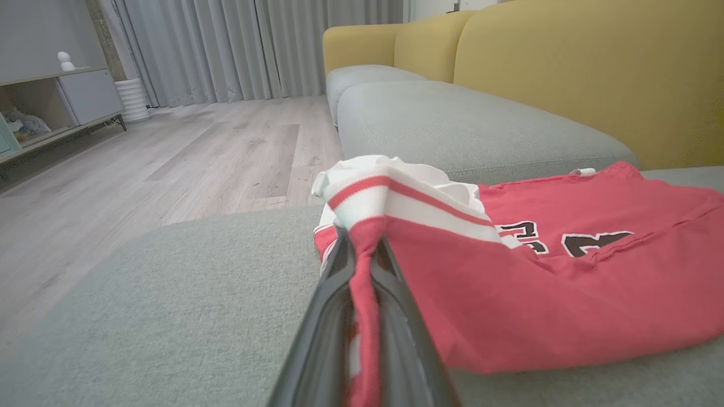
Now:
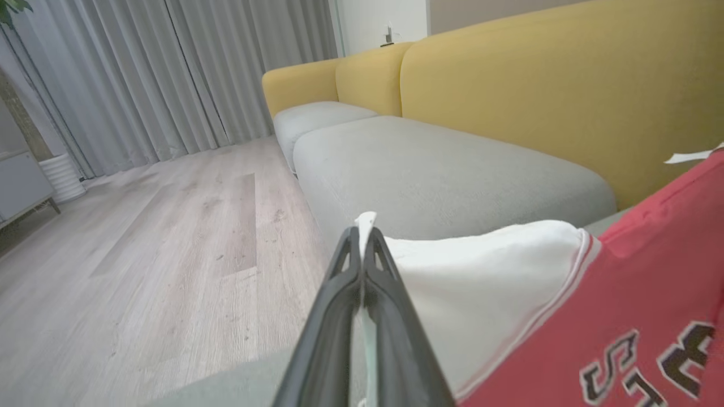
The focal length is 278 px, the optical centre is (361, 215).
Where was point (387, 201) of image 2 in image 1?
[411, 133]
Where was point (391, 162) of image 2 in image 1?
[426, 109]
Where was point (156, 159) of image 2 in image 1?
[214, 100]
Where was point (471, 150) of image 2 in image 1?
[506, 110]
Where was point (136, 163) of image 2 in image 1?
[196, 100]
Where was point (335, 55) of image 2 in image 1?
[399, 23]
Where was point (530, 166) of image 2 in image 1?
[560, 128]
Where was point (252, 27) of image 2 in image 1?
out of view
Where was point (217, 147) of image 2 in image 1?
[271, 97]
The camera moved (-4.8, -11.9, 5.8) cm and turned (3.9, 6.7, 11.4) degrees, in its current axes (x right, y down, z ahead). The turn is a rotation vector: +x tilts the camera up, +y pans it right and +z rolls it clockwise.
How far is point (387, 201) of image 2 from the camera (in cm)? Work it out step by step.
Match in image 1: (411, 133)
Lens distortion: small
With the camera's turn undone = (411, 133) rotated by (-3.9, -6.7, -11.4) degrees = (363, 149)
Parallax in y = 149 - 201 = -52 px
Pixels from centre = 149 - 215 = -66 px
Depth = (focal length * move down - pixels from centre * move ahead) / parallax = (278 * (-11.9) - (-66) * 5.8) / (-52) = (-3308.2 - (-382.8)) / (-52) = -2925.4 / (-52) = 56.3 cm
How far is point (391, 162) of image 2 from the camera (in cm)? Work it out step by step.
Match in image 1: (426, 109)
Lens distortion: small
With the camera's turn undone = (426, 109) rotated by (-3.9, -6.7, -11.4) degrees = (372, 124)
Parallax in y = 124 - 162 = -38 px
Pixels from centre = 124 - 215 = -91 px
Depth = (focal length * move down - pixels from centre * move ahead) / parallax = (278 * (-11.9) - (-91) * 5.8) / (-38) = (-3308.2 - (-527.8)) / (-38) = -2780.4 / (-38) = 73.2 cm
